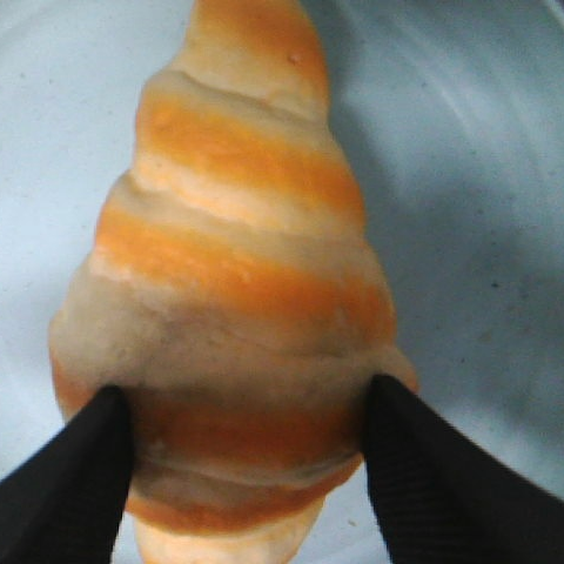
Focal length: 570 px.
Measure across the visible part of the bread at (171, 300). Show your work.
Actual span ≈ 6.9 cm
Endpoints: (50, 335), (368, 245)
Span in the image = √((368 − 50)² + (335 − 245)²) = 330 px
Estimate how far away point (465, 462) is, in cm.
8.1
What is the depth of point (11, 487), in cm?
7.8
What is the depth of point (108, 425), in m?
0.096
